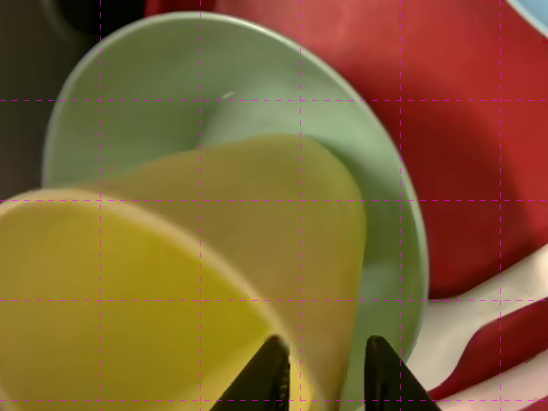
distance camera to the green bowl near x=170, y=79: 0.132 metres.
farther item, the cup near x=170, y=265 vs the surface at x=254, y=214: The cup near x=170, y=265.
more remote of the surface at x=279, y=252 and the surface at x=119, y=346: The surface at x=119, y=346.
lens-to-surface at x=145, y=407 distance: 0.116 metres.
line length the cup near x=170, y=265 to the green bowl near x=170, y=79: 0.055 metres.
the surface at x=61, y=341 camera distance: 0.112 metres.
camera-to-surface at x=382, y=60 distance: 0.128 metres.
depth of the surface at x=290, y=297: 0.076 metres.
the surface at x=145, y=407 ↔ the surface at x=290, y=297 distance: 0.065 metres.
